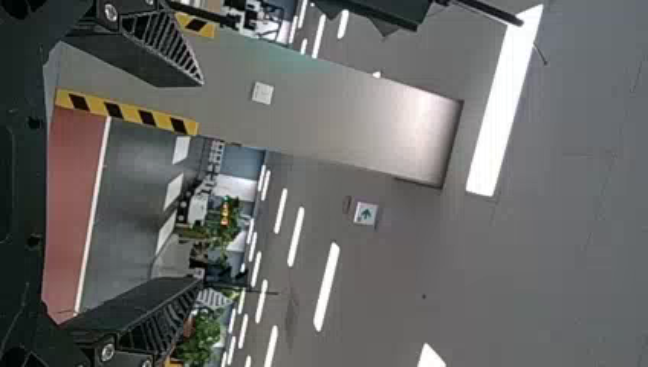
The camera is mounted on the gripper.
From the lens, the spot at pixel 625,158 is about 1.45m away.
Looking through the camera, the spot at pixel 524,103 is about 2.02m away.
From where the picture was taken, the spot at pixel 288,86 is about 2.25m away.
